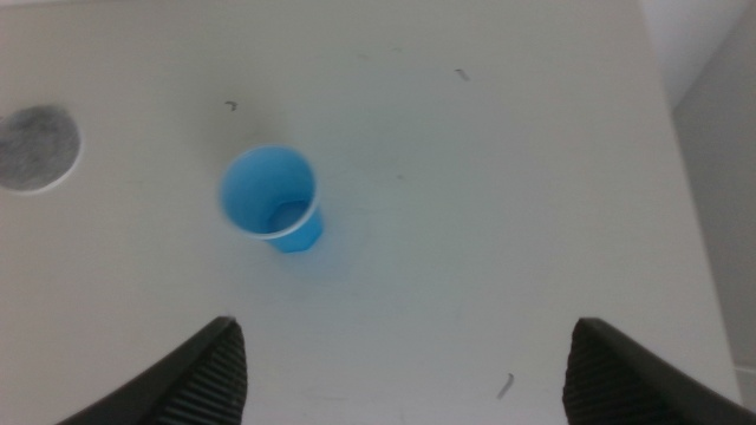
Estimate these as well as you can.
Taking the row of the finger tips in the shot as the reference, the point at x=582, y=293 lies above it.
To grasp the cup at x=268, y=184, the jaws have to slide left.
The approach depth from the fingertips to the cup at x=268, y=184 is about 11.3 in.
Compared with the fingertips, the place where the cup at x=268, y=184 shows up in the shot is higher.
